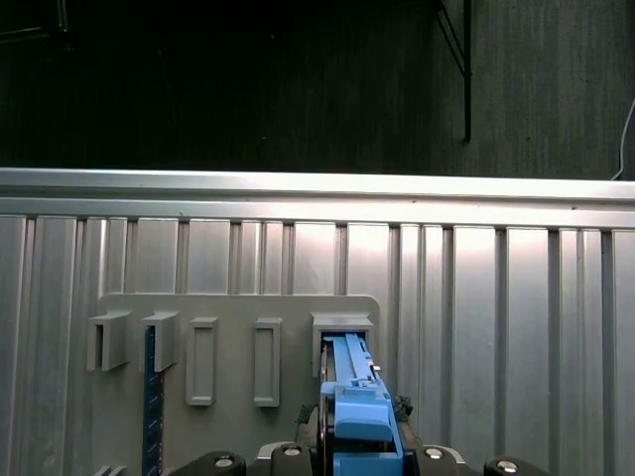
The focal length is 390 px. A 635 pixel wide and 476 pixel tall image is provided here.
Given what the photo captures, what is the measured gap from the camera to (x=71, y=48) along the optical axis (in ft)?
3.650

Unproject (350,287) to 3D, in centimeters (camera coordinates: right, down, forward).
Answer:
(2.4, 3.3, 28.9)

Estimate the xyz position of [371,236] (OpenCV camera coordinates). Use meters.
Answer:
(0.040, -0.005, 0.292)

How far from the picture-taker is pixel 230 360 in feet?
0.911

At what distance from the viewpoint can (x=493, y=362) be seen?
28.6 cm

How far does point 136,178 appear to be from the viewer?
11.51 inches

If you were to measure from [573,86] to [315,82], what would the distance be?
0.715 m

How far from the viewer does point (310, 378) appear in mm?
277

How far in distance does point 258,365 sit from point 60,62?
4.076 feet

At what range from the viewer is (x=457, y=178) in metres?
0.292

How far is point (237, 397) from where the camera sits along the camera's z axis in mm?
276

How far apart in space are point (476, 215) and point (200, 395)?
237 mm

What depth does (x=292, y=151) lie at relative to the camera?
1066 mm

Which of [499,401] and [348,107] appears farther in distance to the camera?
[348,107]

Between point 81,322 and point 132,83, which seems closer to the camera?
point 81,322

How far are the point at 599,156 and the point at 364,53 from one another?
0.701 metres

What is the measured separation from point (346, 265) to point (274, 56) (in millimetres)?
967

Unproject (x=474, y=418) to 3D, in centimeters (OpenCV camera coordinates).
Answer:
(11.4, 12.8, 28.3)

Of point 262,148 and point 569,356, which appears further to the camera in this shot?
point 262,148

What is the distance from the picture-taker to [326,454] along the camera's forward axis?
4.83 inches

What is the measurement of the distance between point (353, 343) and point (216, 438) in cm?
14.0
